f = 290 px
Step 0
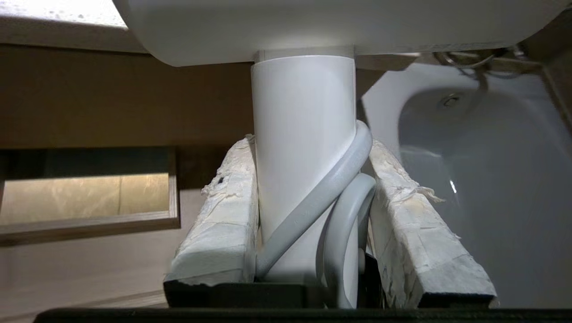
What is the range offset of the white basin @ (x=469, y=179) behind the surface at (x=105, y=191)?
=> 0.271 m.
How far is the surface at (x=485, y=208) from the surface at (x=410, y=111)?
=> 0.488 m.
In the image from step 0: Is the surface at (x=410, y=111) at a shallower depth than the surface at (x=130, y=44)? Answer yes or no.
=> No.
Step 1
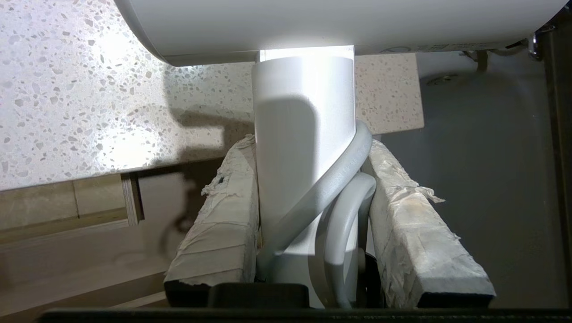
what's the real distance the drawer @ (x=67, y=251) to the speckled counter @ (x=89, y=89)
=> 0.658 m.
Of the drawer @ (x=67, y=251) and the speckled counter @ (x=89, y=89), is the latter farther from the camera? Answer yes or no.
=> No.
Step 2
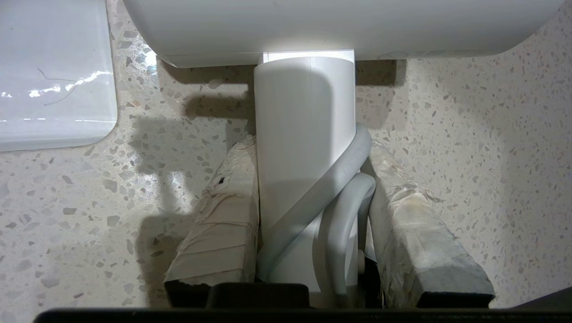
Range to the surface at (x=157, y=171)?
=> 0.123 m.
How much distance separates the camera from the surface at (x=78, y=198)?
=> 0.113 m.
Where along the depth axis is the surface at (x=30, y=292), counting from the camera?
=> 0.109 m.
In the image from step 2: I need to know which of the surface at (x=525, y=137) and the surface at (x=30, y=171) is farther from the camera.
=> The surface at (x=525, y=137).
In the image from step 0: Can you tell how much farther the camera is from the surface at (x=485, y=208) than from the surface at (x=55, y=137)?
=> 0.495 m.
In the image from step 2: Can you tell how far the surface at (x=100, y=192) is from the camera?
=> 0.116 m.
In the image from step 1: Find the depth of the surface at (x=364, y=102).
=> 0.325 m.
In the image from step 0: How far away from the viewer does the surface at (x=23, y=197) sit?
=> 0.737 m.
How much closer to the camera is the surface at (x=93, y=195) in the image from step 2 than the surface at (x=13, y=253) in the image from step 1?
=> 0.529 m.
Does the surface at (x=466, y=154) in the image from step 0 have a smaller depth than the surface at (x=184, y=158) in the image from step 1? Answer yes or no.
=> No.
